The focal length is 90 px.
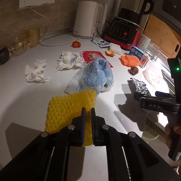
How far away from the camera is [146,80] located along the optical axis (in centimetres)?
29.4

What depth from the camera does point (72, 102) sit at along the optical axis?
141 mm

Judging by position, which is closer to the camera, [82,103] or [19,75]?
[82,103]

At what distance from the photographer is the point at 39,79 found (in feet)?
0.605

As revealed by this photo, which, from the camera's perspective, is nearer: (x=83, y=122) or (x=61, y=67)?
(x=83, y=122)

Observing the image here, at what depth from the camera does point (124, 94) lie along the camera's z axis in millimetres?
221

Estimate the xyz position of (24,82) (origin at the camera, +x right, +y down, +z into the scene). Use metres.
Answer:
(-0.178, -0.022, 0.183)

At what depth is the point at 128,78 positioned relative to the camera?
27.2 centimetres

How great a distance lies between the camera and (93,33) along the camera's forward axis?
16.97 inches

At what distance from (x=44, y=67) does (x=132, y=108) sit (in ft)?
0.915

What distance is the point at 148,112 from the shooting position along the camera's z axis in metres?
0.196

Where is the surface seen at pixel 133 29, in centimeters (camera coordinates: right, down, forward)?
(25.0, -34.8, 35.6)

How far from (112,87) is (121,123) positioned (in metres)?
0.099

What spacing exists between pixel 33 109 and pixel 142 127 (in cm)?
25.0

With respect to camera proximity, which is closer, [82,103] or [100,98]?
[82,103]

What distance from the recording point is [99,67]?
189mm

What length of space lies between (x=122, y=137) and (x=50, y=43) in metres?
0.457
